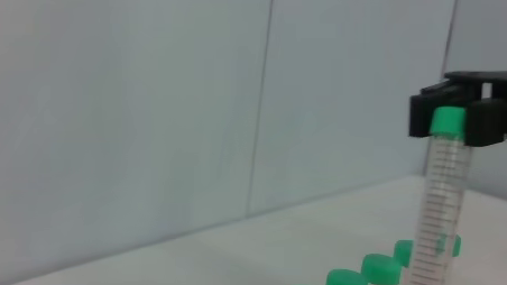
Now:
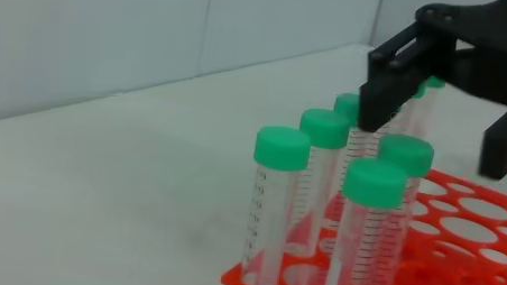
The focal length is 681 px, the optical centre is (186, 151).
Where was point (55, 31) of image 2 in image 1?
[109, 188]
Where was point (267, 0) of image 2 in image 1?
[313, 143]
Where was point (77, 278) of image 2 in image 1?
out of view
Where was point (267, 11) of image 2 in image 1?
[314, 153]
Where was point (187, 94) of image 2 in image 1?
[235, 236]
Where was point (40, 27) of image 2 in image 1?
[96, 185]
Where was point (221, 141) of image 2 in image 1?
out of view
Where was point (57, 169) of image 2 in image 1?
out of view
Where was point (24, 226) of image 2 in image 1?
out of view
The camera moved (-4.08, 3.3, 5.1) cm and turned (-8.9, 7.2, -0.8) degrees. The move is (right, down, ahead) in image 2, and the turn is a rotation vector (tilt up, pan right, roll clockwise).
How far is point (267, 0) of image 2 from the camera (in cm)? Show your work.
In image 1: (313, 143)
Lens distortion: small
Without the rotation = (313, 143) rotated by (8.9, -7.2, 0.8) degrees = (228, 38)
Disparity in x = 228 - 267 = -39 px
Pixels from centre = 228 - 186 = 42 px
Depth = (focal length * move right - pixels from centre * move ahead) / disparity = (681 * (-4.08) - 42 * 5.1) / (-39) = (-2778.48 - 214.2) / (-39) = -2992.68 / (-39) = 76.7 cm
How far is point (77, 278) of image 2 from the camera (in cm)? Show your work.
In image 1: out of view, so can't triangulate
Depth ≈ 36.3 cm
